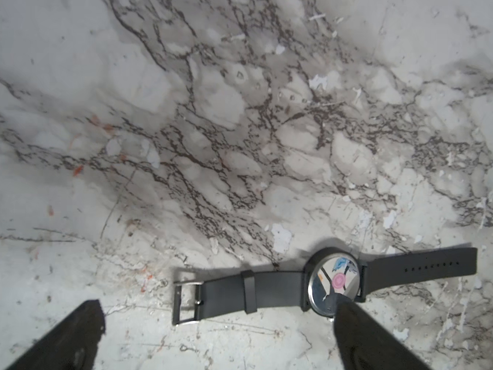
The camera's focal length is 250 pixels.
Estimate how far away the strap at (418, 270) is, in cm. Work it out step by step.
Actual size ≈ 2.1 cm
Edges: (415, 253), (421, 281)
Size in the image = sqrt((421 - 415)^2 + (281 - 253)^2) = 29 px
Depth = focal length * actual size / size in the image = 250 * 2.1 / 29 = 18.1 cm
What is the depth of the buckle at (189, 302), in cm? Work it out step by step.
Actual size ≈ 1.5 cm
Edges: (173, 302), (201, 303)
Size in the image = sqrt((201 - 173)^2 + (303 - 302)^2) = 28 px
Depth = focal length * actual size / size in the image = 250 * 1.5 / 28 = 13.4 cm
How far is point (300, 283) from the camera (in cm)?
15.3
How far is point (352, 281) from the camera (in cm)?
15.9
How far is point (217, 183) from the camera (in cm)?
13.9
